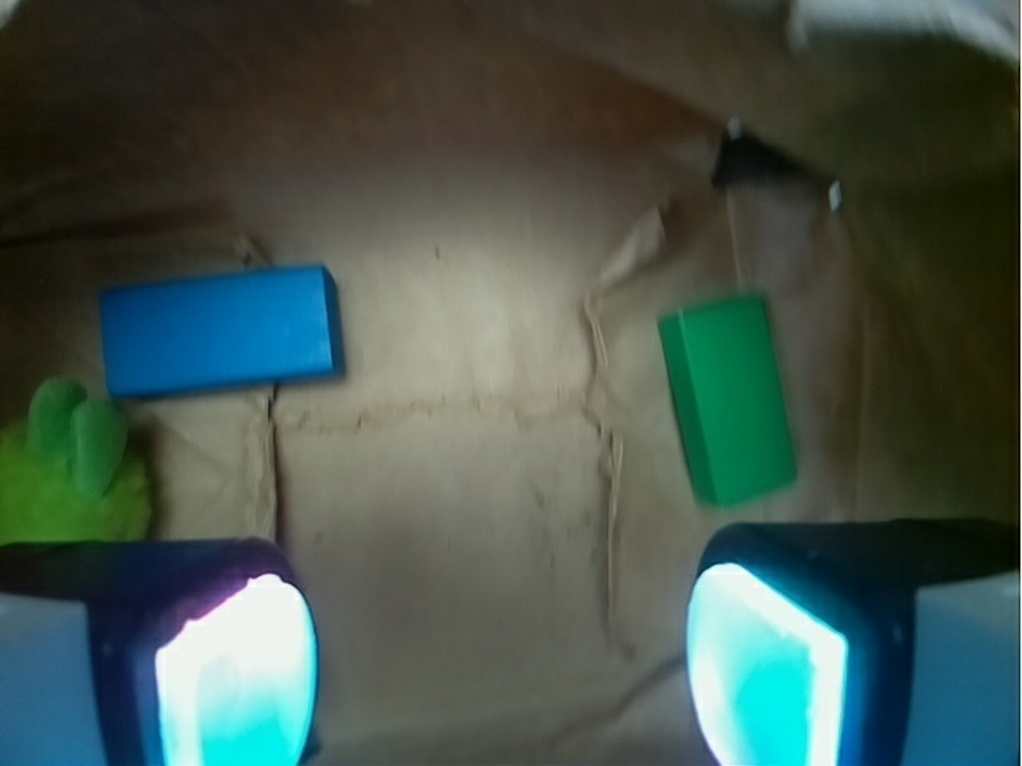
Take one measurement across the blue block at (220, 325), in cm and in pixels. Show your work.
True size ≈ 3.2 cm
Opposite edges: (215, 276), (227, 389)
Apparent size = √((227 - 215)² + (389 - 276)²) = 114 px
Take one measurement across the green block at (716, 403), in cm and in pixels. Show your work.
True size ≈ 3.7 cm
Opposite edges: (676, 411), (783, 391)
Apparent size = √((783 - 676)² + (411 - 391)²) = 109 px
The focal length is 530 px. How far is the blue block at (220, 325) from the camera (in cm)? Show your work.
Depth = focal length × true size / apparent size = 530 × 3.2 / 114 = 14.9 cm
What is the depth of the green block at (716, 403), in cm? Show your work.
Depth = focal length × true size / apparent size = 530 × 3.7 / 109 = 18.0 cm
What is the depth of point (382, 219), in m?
0.169
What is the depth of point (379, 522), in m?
0.163
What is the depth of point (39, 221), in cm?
15.1
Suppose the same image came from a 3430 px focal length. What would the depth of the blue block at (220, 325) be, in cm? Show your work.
Depth = focal length × true size / apparent size = 3430 × 3.2 / 114 = 96.3 cm
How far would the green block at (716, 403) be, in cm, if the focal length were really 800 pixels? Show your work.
Depth = focal length × true size / apparent size = 800 × 3.7 / 109 = 27.2 cm
